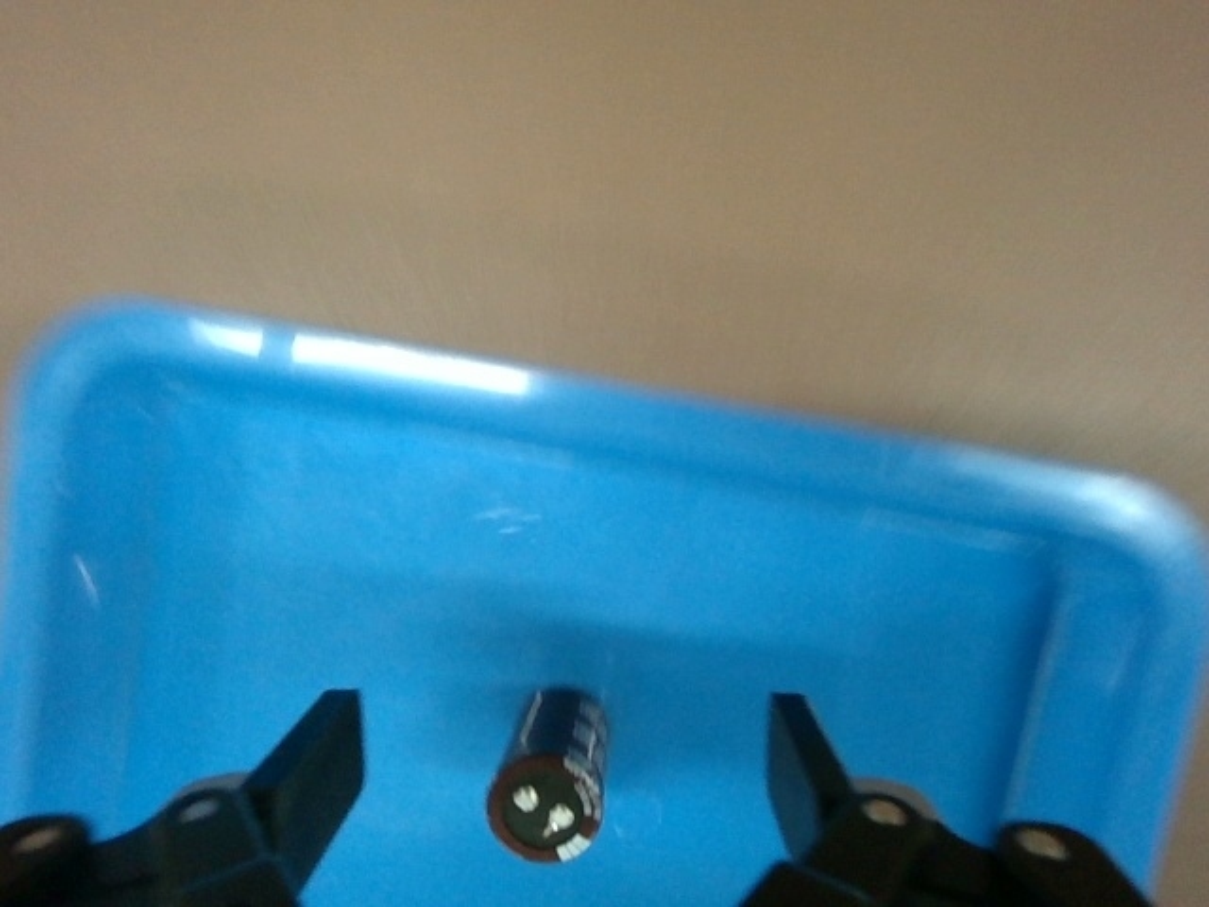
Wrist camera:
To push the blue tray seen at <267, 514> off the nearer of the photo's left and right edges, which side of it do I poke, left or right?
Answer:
right
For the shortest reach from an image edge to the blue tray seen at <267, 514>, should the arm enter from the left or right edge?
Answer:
left
